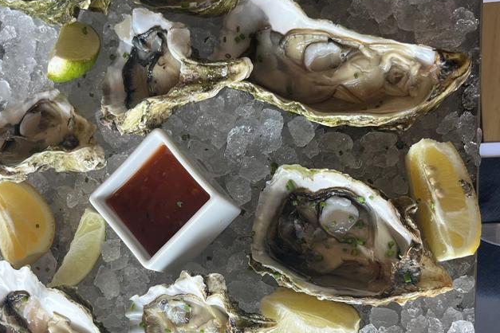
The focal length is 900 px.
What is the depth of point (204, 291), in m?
0.492
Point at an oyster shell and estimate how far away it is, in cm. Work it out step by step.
Location: (333, 67)
Endpoints: (221, 35), (451, 92)
Apparent size = sqrt((451 - 221)^2 + (92 - 35)^2) = 237 px
Actual size: about 13.2 cm
Depth = focal length * actual size / apparent size = 900 * 13.2 / 237 = 50.1 cm
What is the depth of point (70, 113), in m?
0.532
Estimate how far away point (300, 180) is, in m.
0.497
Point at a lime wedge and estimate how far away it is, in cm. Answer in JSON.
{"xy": [310, 323], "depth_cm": 49.0}
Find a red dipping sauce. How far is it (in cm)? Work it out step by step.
Location: (158, 200)
Endpoints: (134, 236), (181, 163)
Apparent size = sqrt((181 - 134)^2 + (236 - 163)^2) = 87 px
Actual size: about 4.7 cm
Depth = focal length * actual size / apparent size = 900 * 4.7 / 87 = 48.6 cm
